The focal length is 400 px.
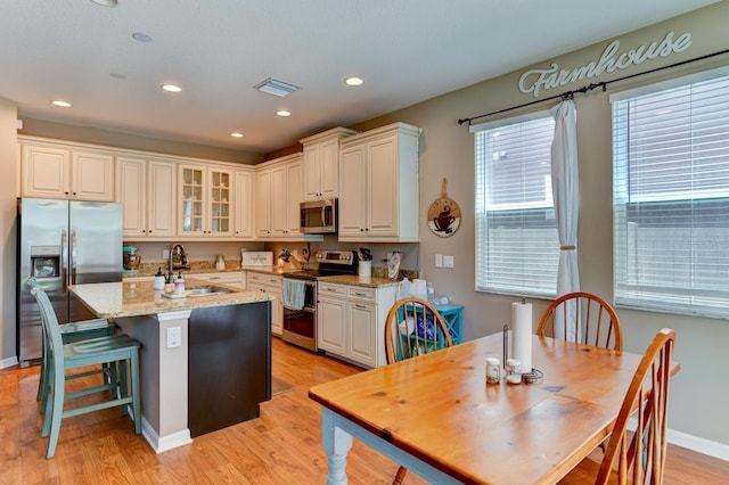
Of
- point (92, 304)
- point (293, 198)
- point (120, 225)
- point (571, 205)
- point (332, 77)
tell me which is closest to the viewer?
point (92, 304)

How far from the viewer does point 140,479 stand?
2133 millimetres

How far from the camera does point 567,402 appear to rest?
133 cm

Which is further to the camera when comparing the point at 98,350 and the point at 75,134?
the point at 75,134

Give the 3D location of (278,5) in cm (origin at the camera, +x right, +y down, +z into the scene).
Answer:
(-51, -141, 237)

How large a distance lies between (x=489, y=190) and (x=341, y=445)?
270cm

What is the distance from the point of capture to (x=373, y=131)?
4.09 metres

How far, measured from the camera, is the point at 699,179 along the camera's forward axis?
7.97 feet

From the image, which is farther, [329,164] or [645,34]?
[329,164]

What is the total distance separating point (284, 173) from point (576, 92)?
3.73 metres

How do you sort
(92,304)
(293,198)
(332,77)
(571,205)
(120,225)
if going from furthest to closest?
(293,198) → (120,225) → (332,77) → (571,205) → (92,304)

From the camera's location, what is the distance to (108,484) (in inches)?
82.4

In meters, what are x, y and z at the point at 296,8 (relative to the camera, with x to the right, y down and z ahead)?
(-0.41, -1.41, 2.40)

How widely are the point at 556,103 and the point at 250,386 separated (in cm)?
309

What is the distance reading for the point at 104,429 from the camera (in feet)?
8.82

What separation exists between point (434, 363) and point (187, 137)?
498 cm

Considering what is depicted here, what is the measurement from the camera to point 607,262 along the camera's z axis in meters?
2.78

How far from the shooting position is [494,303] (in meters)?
3.42

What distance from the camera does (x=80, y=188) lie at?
4641 millimetres

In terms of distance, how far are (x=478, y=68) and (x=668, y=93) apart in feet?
4.33

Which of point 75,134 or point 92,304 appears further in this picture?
point 75,134

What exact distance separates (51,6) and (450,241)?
333cm

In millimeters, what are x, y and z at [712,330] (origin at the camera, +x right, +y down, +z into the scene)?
(2070, 525, 2371)
